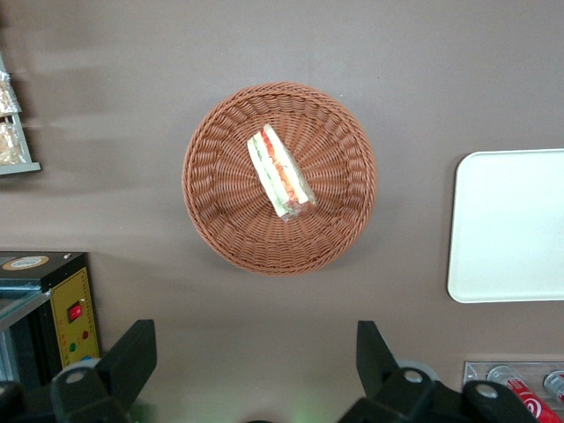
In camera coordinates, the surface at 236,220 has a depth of 57.4 cm.
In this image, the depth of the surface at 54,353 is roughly 52.0 cm.
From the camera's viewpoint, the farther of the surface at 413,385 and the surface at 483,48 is the surface at 483,48.
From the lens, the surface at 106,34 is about 52.1 cm away.
